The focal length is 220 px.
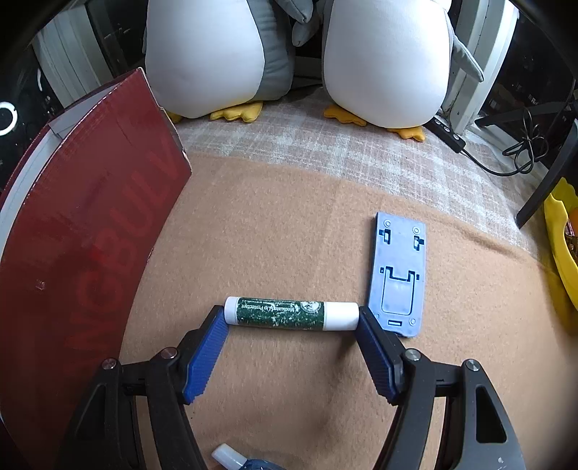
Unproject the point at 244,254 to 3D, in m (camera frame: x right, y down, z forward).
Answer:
(-0.029, 0.002, 0.138)

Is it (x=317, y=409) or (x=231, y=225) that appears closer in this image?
(x=317, y=409)

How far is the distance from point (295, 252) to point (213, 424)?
12.0 cm

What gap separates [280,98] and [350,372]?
0.267 metres

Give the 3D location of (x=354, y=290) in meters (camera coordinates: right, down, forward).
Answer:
(0.038, 0.023, 0.127)

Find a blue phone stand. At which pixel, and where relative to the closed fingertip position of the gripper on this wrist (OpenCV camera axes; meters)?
[397,274], offset (0.064, -0.022, -0.006)

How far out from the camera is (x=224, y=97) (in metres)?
0.173

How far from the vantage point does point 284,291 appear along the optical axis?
128 millimetres

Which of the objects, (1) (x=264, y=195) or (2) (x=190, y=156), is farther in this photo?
(2) (x=190, y=156)

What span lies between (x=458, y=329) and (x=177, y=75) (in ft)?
1.010

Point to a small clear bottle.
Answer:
(235,459)

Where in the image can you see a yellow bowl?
[560, 238]

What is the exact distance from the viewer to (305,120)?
0.193 metres

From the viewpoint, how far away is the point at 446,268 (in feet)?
0.424

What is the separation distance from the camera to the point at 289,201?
15.2cm

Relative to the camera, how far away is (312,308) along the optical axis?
109mm

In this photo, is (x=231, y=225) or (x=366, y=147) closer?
(x=231, y=225)

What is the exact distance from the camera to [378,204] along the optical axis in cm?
14.9

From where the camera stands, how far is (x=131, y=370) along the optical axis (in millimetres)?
61

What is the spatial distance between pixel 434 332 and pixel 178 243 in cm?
18.1
